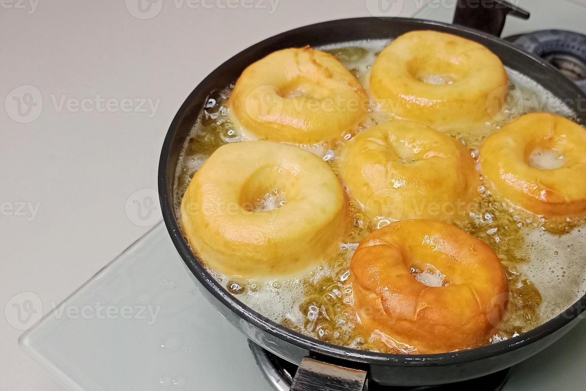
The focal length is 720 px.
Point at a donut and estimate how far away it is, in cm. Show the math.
Location: (263, 210)
Edge pixels: (180, 212), (346, 207)
Size in the image = sqrt((346 - 180)**2 + (212 - 207)**2) = 166 px
Real size ~ 10.1 cm
Depth = focal length * real size / size in the image = 720 * 10.1 / 166 = 43.8 cm
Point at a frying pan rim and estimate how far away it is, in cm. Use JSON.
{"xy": [363, 354], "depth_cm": 36.6}
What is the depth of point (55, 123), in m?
0.67
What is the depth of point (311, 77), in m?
0.53
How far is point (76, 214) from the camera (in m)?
0.60
